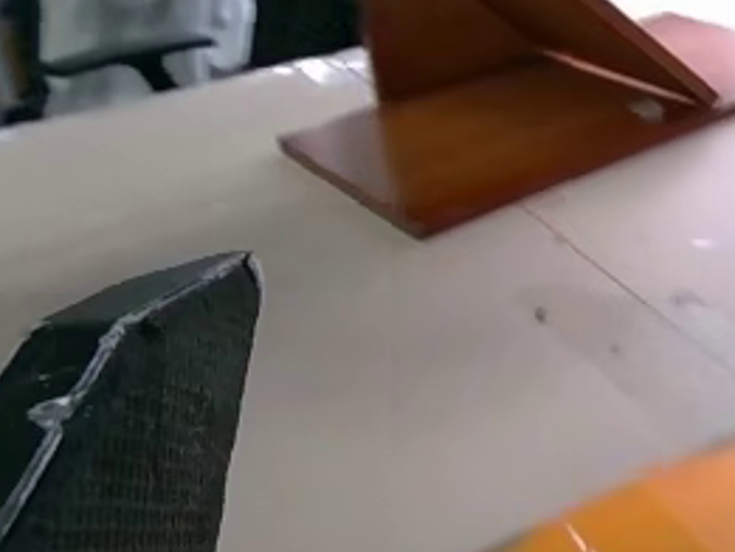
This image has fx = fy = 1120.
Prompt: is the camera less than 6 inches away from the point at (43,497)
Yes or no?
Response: Yes

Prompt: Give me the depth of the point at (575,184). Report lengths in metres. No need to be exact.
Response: Around 0.51 metres

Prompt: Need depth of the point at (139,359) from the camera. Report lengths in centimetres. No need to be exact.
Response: Around 8 centimetres

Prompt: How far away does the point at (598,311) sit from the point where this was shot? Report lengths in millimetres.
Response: Around 410 millimetres

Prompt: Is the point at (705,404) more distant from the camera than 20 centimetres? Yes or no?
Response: Yes

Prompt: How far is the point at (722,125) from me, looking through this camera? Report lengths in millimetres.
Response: Around 534 millimetres

